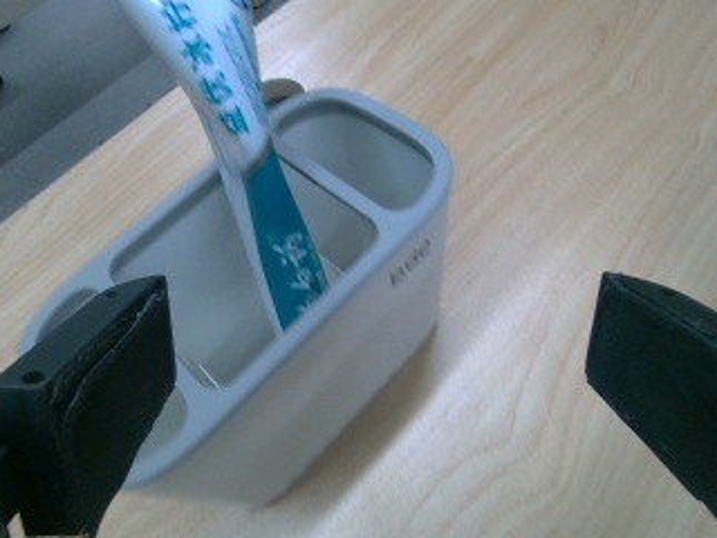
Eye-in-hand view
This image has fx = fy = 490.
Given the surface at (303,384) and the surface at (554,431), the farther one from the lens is the surface at (554,431).
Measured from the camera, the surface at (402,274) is 16.8 cm away.
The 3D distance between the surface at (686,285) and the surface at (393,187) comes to 16.5 cm.
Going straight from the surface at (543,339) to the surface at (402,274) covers 11.3 cm.
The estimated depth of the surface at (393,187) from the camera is 19.3 cm.
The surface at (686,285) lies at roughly 25.0 cm from the camera.
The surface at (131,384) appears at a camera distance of 7.6 cm.
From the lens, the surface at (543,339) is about 24.5 cm away.
